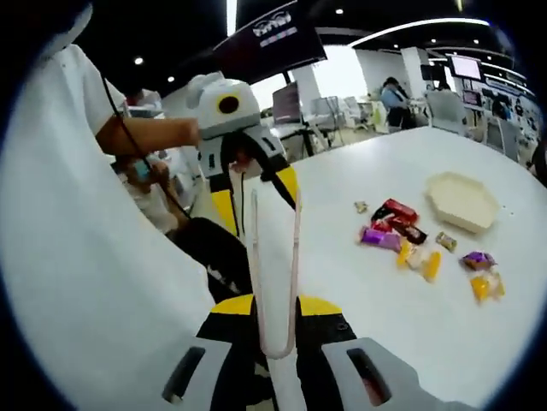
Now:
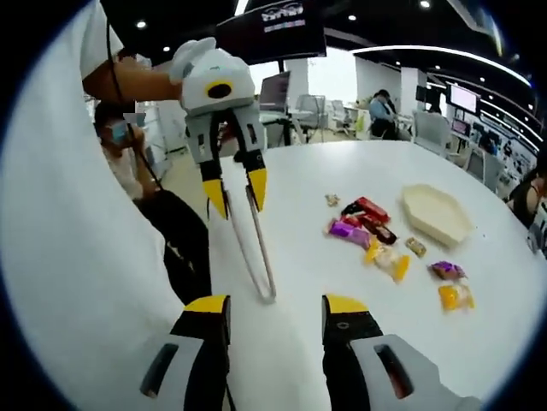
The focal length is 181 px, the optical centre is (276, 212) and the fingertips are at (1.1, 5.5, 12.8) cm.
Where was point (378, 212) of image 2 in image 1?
[406, 212]
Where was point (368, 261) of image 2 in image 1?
[401, 264]
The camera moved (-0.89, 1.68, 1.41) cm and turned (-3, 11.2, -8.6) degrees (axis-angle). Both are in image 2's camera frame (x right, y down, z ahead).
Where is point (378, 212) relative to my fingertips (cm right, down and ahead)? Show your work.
Same point in image 1: (406, 212)
Lens distortion: too large to triangulate
Depth ≈ 31.2 cm
Right of the camera ≈ 19.7 cm
Down from the camera ≈ 0.1 cm
From the fingertips = (right, down, depth) - fingertips = (19.7, 0.1, 31.2) - (1.1, 5.5, 12.8) = (18.6, -5.4, 18.4) cm
Is that point where the fingertips would close? no
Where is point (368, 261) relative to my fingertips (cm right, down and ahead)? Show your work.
Same point in image 1: (401, 264)
Lens distortion: too large to triangulate
Depth ≈ 23.2 cm
Right of the camera ≈ 13.4 cm
Down from the camera ≈ 7.2 cm
From the fingertips = (right, down, depth) - fingertips = (13.4, 7.2, 23.2) - (1.1, 5.5, 12.8) = (12.3, 1.7, 10.4) cm
Is that point where the fingertips would close? no
